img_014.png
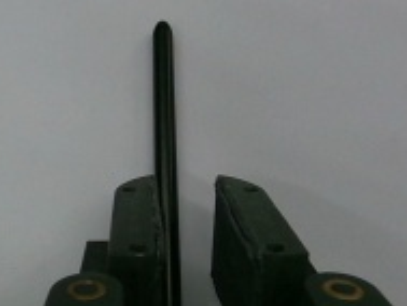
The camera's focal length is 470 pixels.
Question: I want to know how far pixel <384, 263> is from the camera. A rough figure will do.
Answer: roughly 117 mm

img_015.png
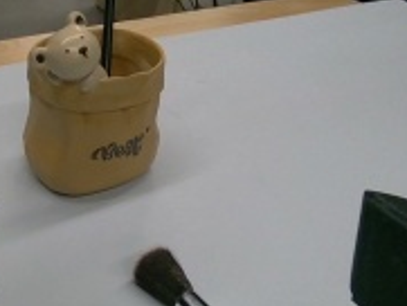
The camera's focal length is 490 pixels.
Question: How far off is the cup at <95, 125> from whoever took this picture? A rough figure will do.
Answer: roughly 262 mm

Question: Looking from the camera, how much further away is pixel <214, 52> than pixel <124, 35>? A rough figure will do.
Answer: roughly 183 mm

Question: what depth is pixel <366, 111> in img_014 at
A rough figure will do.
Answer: roughly 135 mm

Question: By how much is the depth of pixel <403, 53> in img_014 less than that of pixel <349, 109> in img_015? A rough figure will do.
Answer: 287 mm

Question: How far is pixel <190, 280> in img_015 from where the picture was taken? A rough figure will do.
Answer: roughly 252 mm

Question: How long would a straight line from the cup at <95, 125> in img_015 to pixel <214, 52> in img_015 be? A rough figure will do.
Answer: roughly 249 mm

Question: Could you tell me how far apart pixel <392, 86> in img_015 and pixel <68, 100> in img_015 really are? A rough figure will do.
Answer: roughly 331 mm

